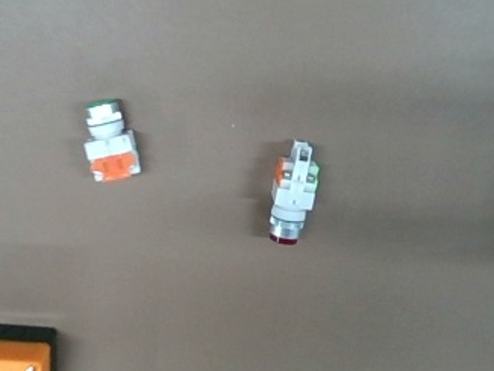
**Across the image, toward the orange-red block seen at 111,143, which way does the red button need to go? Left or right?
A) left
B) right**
A

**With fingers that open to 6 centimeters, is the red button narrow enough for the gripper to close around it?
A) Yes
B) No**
A

